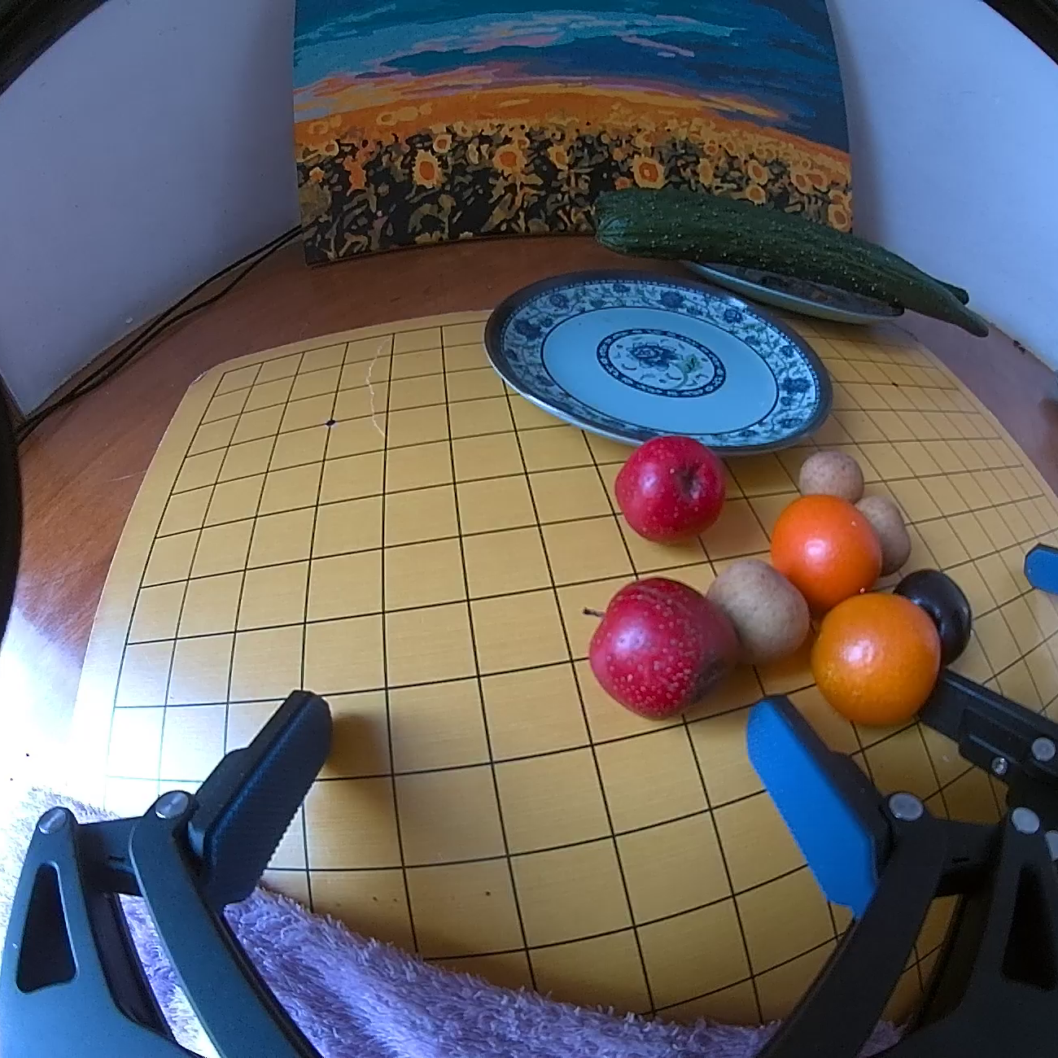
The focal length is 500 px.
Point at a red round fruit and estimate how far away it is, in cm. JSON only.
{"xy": [670, 490], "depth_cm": 12.5}
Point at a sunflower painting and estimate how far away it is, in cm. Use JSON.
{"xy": [435, 141], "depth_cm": 27.3}
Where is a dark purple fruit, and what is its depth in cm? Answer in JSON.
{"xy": [932, 589], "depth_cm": 10.7}
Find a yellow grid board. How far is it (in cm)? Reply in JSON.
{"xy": [362, 523], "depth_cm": 14.9}
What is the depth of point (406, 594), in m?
0.134
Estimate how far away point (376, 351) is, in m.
0.214
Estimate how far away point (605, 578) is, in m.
0.137
